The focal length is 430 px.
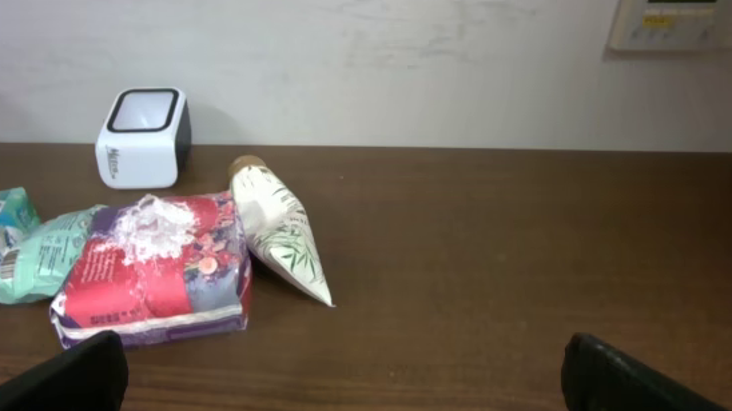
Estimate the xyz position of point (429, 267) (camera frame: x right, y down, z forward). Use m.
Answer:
(0.056, 0.056, 0.394)

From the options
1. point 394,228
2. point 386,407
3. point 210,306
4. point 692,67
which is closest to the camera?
point 386,407

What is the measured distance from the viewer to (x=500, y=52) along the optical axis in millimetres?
574

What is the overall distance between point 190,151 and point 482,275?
16.47 inches

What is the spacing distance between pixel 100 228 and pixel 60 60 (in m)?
0.383

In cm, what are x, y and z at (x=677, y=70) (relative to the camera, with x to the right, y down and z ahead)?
(41.4, -18.1, 59.5)

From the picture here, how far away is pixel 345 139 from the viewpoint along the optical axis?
2.059 feet

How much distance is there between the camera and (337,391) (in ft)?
0.919

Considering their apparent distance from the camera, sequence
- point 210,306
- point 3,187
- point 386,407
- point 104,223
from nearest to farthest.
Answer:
point 386,407 → point 210,306 → point 104,223 → point 3,187

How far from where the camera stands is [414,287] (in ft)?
1.214

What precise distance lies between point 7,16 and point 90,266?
1.531ft

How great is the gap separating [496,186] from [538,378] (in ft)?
0.928

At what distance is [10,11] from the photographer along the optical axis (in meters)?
0.522

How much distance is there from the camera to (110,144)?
47.0 cm

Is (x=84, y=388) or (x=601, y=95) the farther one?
(x=601, y=95)

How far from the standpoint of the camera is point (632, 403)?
7.6 centimetres

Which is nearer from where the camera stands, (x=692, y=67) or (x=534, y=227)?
(x=534, y=227)

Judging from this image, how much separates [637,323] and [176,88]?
583 millimetres

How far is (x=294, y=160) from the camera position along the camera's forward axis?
1.911 ft

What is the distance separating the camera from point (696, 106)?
0.621 meters

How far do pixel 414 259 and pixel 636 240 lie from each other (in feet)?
0.753

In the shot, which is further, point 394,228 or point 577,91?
point 577,91

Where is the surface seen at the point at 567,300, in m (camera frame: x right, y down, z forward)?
(0.164, 0.078, 0.365)
